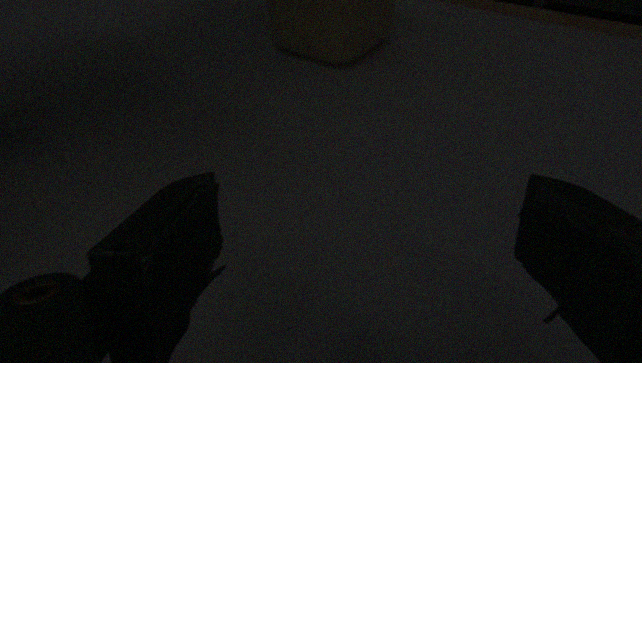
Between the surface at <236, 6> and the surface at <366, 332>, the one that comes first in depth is the surface at <366, 332>.
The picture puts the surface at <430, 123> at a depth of 9.4 inches.
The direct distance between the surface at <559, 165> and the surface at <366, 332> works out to 5.7 inches.
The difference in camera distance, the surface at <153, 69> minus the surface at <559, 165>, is 3.9 inches.
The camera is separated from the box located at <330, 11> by 10.3 inches.
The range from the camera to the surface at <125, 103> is 10.6 inches.
